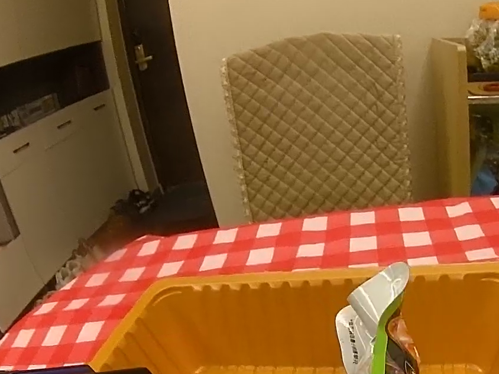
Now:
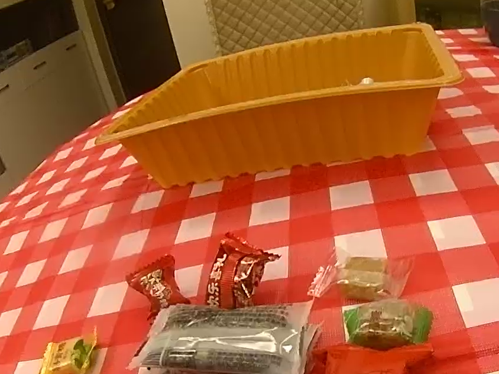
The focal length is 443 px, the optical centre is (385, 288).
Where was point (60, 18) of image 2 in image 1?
[90, 74]
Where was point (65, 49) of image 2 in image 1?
[93, 109]
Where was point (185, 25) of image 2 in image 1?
[206, 115]
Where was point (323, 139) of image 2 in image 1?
out of view
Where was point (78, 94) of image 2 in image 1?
[103, 159]
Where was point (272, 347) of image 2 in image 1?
out of view
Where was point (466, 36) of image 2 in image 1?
out of view
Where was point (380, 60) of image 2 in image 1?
[442, 324]
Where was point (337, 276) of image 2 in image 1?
out of view
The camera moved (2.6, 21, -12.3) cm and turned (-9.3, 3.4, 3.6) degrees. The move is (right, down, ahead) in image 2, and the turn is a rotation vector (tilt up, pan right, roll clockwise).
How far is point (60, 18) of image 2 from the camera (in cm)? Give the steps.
Same point in image 1: (90, 74)
Lens distortion: too large to triangulate
Depth by eye ≈ 191.9 cm
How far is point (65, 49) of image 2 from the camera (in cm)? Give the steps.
Same point in image 1: (93, 109)
Lens distortion: too large to triangulate
Depth by eye ≈ 198.9 cm
